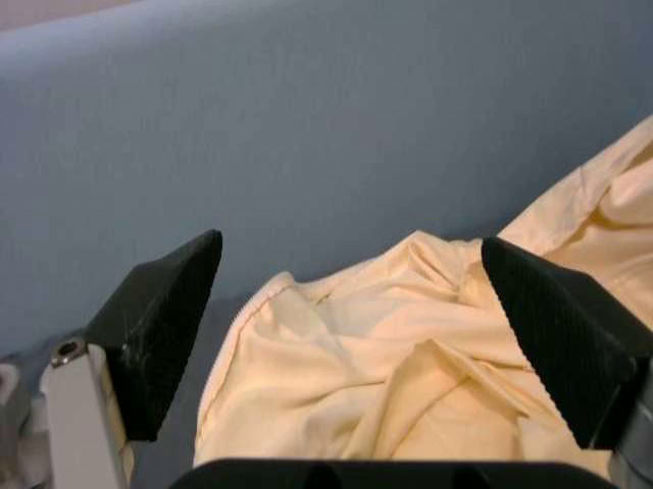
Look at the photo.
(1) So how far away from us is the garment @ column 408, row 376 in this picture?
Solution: about 30.9cm
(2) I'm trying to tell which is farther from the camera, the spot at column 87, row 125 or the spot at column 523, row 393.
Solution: the spot at column 87, row 125
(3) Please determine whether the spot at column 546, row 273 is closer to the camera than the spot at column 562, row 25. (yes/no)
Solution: yes
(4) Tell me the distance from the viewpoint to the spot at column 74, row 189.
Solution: about 52.5cm
